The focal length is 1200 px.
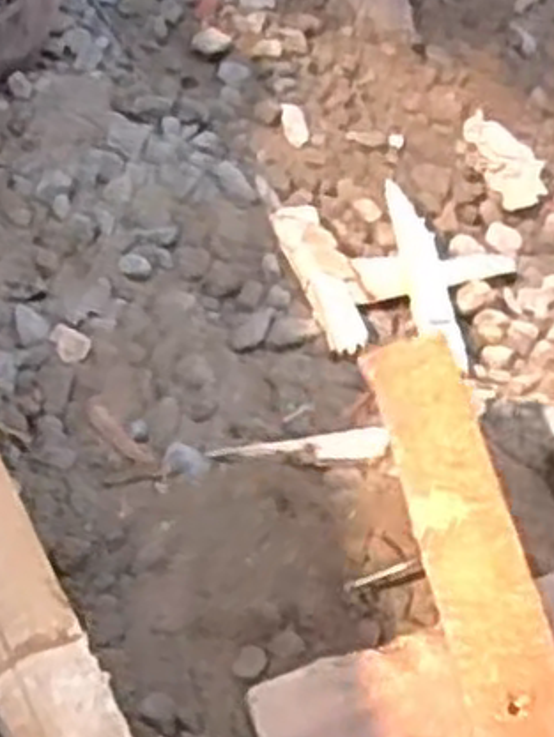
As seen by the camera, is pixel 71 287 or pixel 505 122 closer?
pixel 71 287

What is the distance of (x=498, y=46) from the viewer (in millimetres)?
962

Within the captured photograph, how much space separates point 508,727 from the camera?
0.432 m

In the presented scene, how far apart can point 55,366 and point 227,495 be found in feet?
0.391

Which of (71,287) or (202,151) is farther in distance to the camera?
(202,151)

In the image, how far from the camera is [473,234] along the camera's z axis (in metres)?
0.831

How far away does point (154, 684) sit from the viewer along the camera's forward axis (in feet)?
1.690

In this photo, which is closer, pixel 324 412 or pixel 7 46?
pixel 324 412

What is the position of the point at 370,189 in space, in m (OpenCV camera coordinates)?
(0.062, -0.119, 0.807)

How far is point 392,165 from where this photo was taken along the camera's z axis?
83.6 centimetres

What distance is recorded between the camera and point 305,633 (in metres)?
0.529

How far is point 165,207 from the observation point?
0.720 m

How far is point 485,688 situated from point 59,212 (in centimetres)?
39.2

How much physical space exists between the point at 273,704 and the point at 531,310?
1.252 feet

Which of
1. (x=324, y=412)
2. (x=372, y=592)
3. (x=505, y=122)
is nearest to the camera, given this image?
(x=372, y=592)

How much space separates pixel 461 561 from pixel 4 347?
28.4 centimetres

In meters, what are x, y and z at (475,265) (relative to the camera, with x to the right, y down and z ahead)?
(0.126, -0.066, 0.785)

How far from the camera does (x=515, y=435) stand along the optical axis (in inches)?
26.43

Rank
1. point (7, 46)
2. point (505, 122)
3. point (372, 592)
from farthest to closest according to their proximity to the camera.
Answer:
point (505, 122) > point (7, 46) > point (372, 592)

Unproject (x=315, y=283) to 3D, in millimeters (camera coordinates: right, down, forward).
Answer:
(22, -50, 712)

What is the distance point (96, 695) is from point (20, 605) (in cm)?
4.4

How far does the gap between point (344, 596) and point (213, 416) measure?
0.431ft

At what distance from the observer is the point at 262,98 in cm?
81.0
